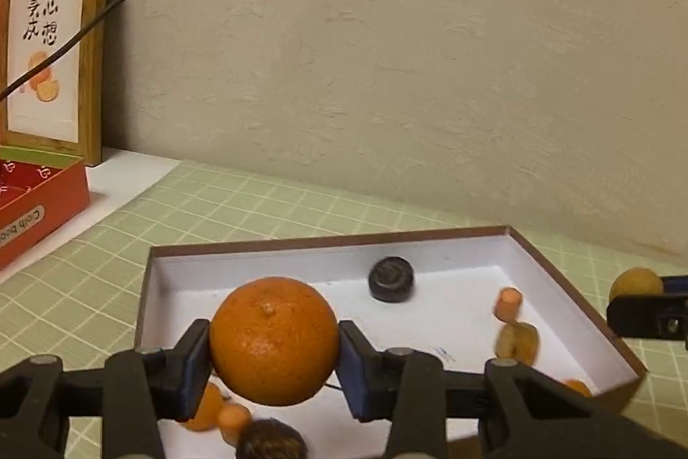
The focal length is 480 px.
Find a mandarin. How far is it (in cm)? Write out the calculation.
Location: (273, 342)
Endpoints: (209, 341), (339, 341)
Apparent span = 339 - 209 = 130 px
Actual span ≈ 3.7 cm
Distance = focal length × actual span / apparent span = 480 × 3.7 / 130 = 13.7 cm
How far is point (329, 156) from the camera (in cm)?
58.7
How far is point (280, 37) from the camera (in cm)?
54.8
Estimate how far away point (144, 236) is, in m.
0.463
